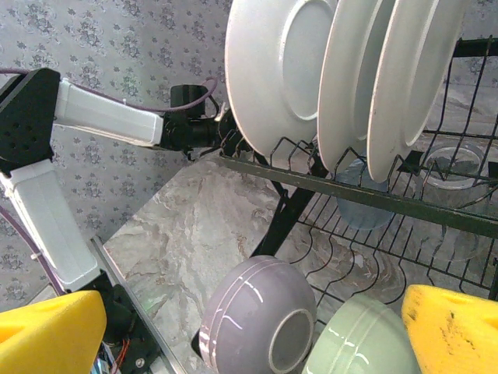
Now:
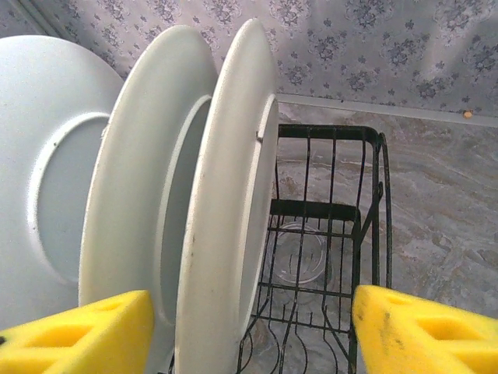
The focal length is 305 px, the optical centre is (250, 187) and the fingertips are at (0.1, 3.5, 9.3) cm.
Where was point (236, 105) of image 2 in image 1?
out of view
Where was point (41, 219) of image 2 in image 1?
[285, 61]
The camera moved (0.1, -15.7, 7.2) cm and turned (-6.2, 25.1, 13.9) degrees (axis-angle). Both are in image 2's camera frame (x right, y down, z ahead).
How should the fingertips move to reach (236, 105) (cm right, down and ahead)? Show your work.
Same point in image 1: out of view, so can't triangulate
Depth by eye ≈ 10.1 cm
Right of the camera = (x − centre x) × depth / focal length = (236 − 250) × 10.1 / 305 = -0.5 cm
Down from the camera = (y − centre y) × depth / focal length = (105 − 187) × 10.1 / 305 = -2.7 cm
Offset = (right, down, depth) − fingertips = (-0.5, -2.7, 10.1) − (0.1, 3.5, 9.3) = (-0.6, -6.2, 0.8) cm
Is that point where the fingertips would close? no
